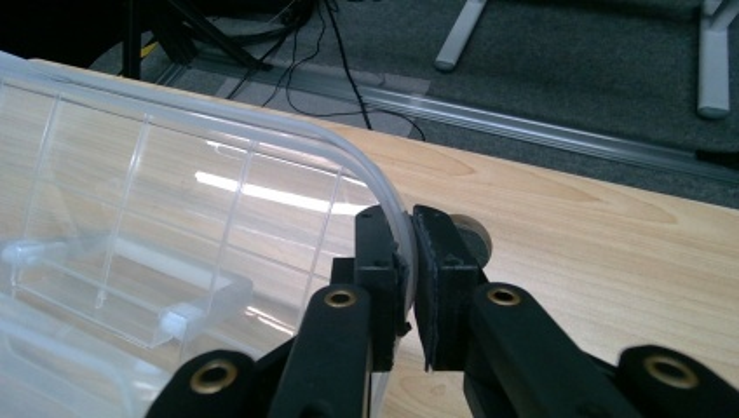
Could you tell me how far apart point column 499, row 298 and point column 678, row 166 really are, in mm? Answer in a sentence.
Going straight from point column 499, row 298 to point column 678, row 166 covers 1245 millimeters.
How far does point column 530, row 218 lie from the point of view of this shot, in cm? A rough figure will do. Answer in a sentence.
Point column 530, row 218 sits 28 centimeters from the camera.
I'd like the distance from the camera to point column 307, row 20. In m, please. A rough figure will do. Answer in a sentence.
Along the camera's viewing axis, point column 307, row 20 is 1.49 meters out.
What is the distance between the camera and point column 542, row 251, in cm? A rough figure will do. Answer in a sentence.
Looking through the camera, point column 542, row 251 is about 27 centimeters away.
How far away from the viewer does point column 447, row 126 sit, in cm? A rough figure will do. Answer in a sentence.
The camera sees point column 447, row 126 at a depth of 117 centimeters.
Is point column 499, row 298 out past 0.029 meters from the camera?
Yes
